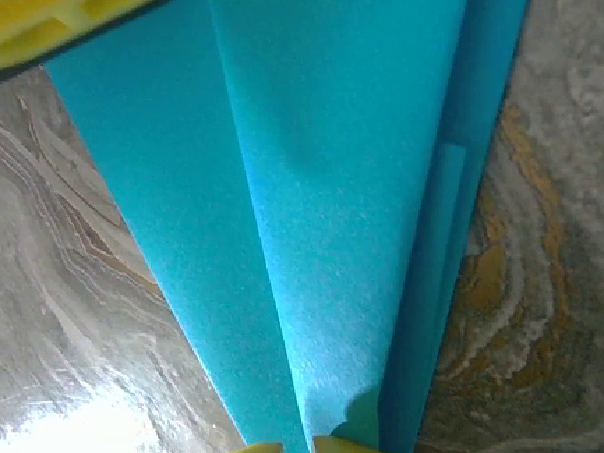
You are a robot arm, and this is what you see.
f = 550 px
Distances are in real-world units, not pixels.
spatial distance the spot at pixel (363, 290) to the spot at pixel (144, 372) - 69 millimeters
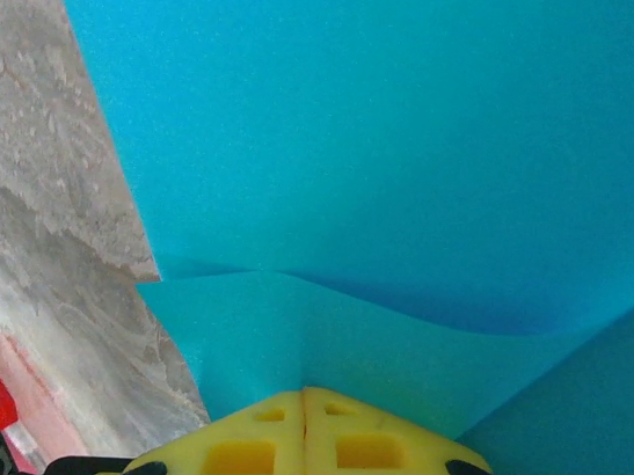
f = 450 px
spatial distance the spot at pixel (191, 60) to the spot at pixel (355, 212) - 42 millimeters
